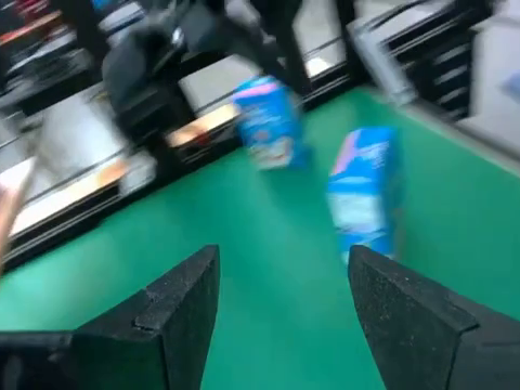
will need to grip the blue box seen at 270,128, how wide is it
In mm, please.
Answer:
83
Okay, and how long is the blue box seen at 270,128? In mm, please.
Answer:
127
the depth at the blue box seen at 270,128? In mm, please.
Answer:
466
